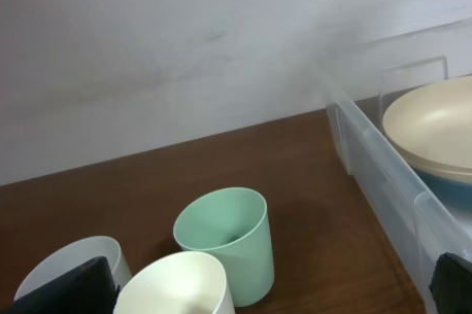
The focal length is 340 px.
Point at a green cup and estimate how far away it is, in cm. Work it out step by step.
Pixel: (222, 222)
Endpoints: (200, 197), (273, 278)
Size in the image = √((273 − 200)² + (278 − 197)²) = 109 px
Real size ≈ 9.8 cm
Distance from the camera = focal length × real size ÷ size in the image = 340 × 9.8 ÷ 109 = 30.6 cm
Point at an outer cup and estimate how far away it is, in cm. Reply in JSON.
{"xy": [174, 305], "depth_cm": 25.5}
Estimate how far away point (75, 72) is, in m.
0.559
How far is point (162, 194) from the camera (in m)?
0.488
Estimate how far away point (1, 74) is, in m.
0.548
